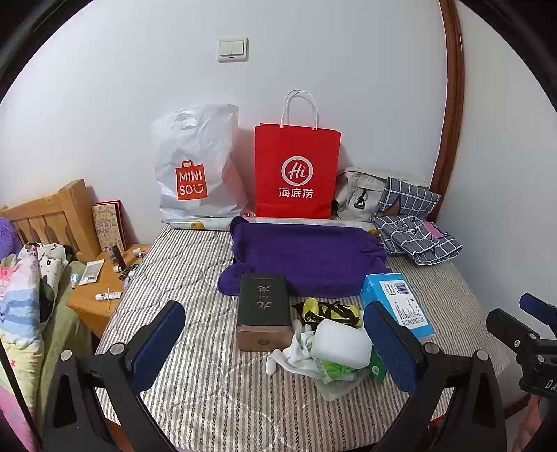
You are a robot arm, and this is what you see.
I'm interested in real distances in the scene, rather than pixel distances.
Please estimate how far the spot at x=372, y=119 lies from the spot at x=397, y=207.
30 cm

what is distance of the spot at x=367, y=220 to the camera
62 cm

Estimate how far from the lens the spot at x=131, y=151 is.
58 cm

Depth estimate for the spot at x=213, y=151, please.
48 cm

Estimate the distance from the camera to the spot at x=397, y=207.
57 cm

